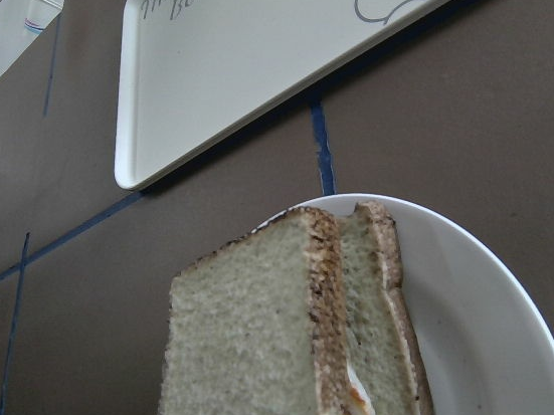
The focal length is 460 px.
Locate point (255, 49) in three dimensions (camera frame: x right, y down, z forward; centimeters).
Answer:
(-1.7, -12.8, 38.1)

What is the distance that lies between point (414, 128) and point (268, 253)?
0.471ft

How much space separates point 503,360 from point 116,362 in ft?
0.971

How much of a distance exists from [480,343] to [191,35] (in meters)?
0.393

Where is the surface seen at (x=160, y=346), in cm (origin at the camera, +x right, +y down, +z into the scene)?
(-8.5, 10.2, 33.9)

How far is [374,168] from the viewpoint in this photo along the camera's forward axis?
270 millimetres

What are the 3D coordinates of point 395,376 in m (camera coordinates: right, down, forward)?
(0.046, 0.066, 0.179)

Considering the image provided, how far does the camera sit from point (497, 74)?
9.44 inches

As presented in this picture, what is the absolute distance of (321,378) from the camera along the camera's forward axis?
0.438 ft

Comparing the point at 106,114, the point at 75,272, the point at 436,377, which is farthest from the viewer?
the point at 106,114

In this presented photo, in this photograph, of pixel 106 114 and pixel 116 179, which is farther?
pixel 106 114

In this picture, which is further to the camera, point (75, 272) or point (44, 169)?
point (44, 169)

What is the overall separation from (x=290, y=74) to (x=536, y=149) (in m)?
0.182

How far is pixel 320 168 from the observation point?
0.296 m

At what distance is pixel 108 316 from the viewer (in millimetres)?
395

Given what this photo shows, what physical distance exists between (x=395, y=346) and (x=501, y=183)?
3.83 inches

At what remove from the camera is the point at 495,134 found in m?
0.230

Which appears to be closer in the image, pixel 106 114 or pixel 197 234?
pixel 197 234

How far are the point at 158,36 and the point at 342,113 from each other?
0.297 m

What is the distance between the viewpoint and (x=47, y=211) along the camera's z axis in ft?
1.783

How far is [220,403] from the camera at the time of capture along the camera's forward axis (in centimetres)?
15.4

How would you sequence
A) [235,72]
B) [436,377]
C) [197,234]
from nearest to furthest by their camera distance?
[436,377] → [197,234] → [235,72]

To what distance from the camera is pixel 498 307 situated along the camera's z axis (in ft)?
0.573
